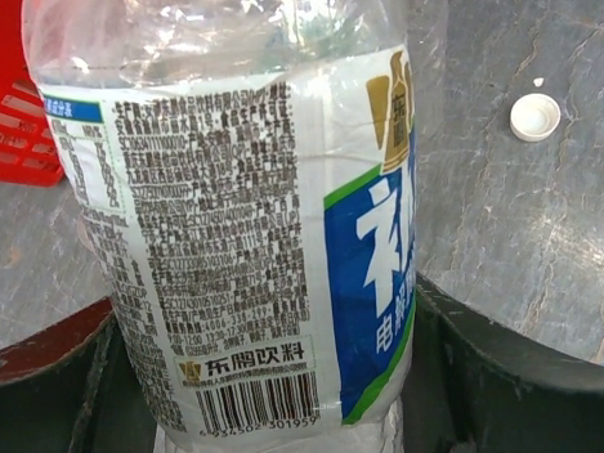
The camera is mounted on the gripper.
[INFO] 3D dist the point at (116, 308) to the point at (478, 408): 2.4 in
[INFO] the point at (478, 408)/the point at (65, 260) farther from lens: the point at (65, 260)
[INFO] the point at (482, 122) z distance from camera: 14.4 in
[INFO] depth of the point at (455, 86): 14.7 in
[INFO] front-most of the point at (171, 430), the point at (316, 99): the point at (316, 99)
